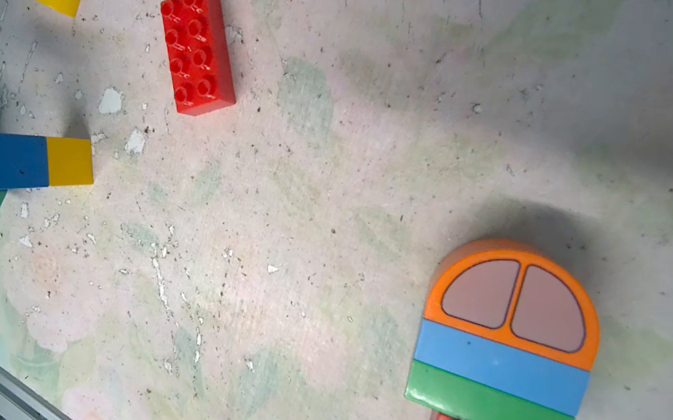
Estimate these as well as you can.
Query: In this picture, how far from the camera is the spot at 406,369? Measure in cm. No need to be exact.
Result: Roughly 24 centimetres
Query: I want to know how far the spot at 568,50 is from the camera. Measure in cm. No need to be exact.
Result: Roughly 21 centimetres
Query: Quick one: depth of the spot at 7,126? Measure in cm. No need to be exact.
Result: Roughly 30 centimetres
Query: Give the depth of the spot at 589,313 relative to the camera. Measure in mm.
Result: Roughly 190 millimetres
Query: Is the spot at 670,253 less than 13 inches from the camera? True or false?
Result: True
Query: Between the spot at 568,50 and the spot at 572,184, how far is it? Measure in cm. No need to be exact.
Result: Roughly 6 centimetres
